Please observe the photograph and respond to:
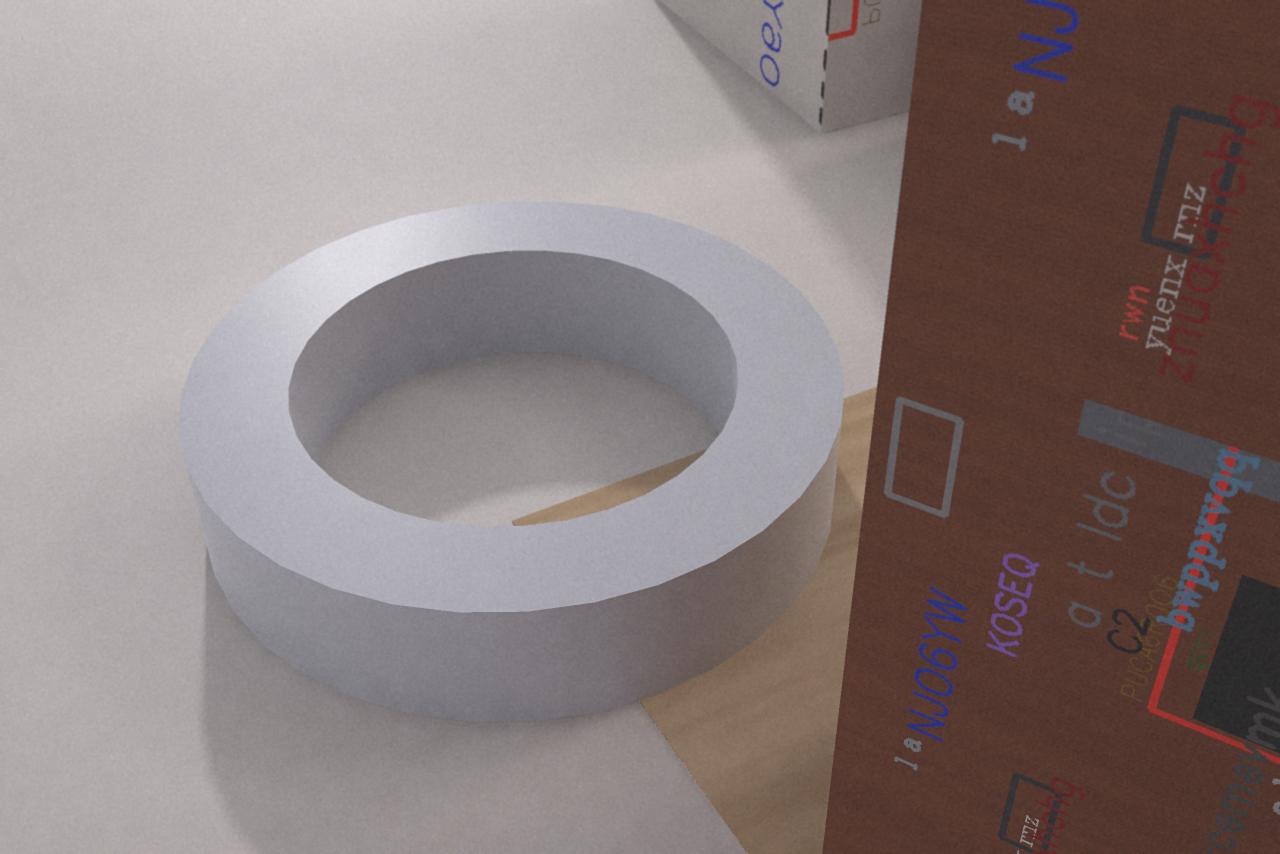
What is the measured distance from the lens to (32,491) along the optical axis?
0.27 metres

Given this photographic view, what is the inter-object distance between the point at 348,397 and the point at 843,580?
99 millimetres

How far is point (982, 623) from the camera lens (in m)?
0.15

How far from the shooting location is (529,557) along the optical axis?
8.86 inches

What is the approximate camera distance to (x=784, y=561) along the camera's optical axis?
0.788 feet

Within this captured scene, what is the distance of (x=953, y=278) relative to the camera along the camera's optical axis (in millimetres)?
130

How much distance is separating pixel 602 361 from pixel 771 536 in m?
0.08

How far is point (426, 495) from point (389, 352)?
0.110 ft

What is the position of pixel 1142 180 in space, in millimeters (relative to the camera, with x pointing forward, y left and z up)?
(115, -38, 19)

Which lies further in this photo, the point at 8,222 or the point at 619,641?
the point at 8,222

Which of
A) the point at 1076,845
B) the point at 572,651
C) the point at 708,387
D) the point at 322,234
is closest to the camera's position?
the point at 1076,845

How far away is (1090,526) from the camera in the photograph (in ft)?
0.45

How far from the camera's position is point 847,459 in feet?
0.91

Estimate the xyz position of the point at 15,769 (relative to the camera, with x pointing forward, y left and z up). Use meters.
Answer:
(0.226, 0.092, -0.051)

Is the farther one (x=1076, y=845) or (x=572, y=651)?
(x=572, y=651)

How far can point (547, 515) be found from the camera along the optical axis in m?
0.27

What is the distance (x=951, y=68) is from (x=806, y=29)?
25.3cm

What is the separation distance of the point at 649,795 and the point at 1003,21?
0.455 ft

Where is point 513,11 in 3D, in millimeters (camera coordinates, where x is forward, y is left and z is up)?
(427, 35, 116)

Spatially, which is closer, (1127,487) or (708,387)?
(1127,487)

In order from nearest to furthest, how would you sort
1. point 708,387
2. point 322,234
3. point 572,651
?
point 572,651, point 708,387, point 322,234

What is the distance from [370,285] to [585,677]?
0.09 m

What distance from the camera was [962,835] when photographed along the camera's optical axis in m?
0.17
